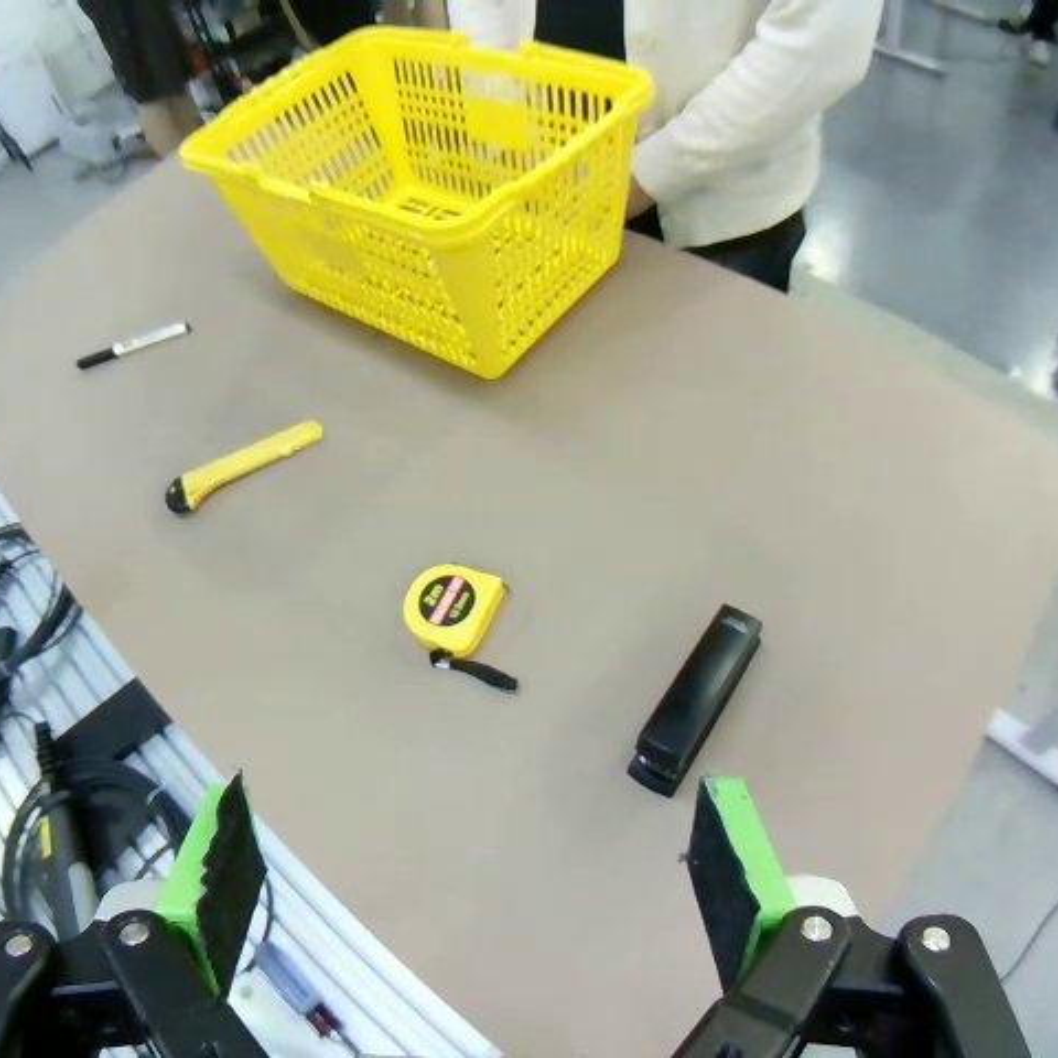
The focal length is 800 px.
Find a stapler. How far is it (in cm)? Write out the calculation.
Position in the image: (697, 697)
Endpoints: (645, 785), (743, 612)
Span in the image = sqrt((743 - 645)^2 + (785 - 612)^2) = 199 px
Physical span ≈ 11.9 cm
Distance from the camera = focal length * physical span / span in the image = 800 * 11.9 / 199 = 47.8 cm
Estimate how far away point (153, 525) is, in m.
0.648
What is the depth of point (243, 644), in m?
0.570
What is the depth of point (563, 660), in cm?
51.5
